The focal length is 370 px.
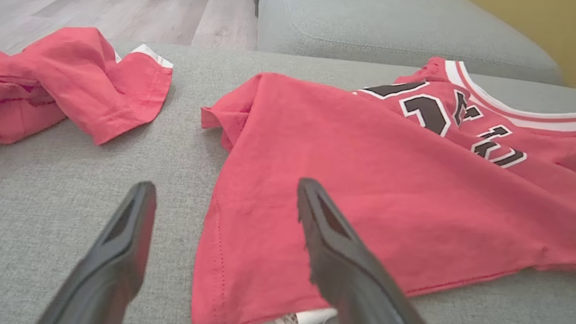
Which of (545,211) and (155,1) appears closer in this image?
(545,211)

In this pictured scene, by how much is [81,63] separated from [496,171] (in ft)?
1.020

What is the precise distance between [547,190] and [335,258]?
24.5 cm

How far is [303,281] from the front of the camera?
196 mm

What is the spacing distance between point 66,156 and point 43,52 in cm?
7.8

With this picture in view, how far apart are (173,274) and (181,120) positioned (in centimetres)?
14.9

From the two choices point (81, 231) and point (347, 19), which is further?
point (347, 19)

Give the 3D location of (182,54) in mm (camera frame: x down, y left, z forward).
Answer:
(-132, 128, 431)

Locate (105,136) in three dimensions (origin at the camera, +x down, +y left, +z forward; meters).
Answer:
(-0.019, 0.134, 0.251)

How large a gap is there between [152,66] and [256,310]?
243 mm

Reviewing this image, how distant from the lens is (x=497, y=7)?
41.77 inches

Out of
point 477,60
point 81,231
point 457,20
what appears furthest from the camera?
point 457,20

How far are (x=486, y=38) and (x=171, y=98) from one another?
27.27 inches

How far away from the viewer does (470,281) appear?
0.743ft

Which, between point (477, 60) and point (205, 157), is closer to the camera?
point (205, 157)

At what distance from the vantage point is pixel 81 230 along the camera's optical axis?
0.204 m

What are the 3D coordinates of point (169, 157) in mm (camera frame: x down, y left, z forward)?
(-3, 89, 265)

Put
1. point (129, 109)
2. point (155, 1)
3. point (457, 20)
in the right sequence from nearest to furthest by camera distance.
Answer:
point (129, 109), point (457, 20), point (155, 1)

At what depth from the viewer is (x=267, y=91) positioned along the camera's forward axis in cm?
25.9

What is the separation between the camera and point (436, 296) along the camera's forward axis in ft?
0.732

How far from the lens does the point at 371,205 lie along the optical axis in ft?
0.757

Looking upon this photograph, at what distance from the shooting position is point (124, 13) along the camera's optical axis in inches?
63.84

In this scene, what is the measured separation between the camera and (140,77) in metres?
0.319
